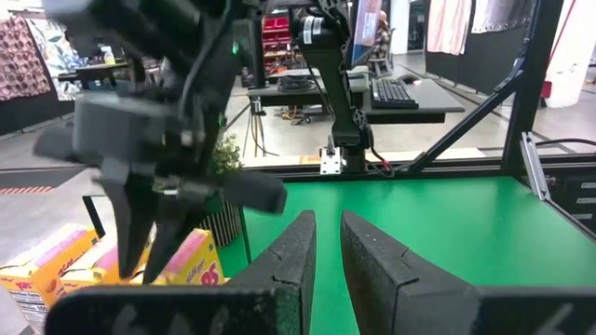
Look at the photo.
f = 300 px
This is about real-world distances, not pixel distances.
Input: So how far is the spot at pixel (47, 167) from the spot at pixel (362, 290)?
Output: 420.4cm.
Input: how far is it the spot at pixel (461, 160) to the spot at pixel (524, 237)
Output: 28.5cm.
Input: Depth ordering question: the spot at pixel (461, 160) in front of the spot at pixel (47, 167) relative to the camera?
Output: Yes.
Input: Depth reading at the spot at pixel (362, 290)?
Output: 7.9cm.
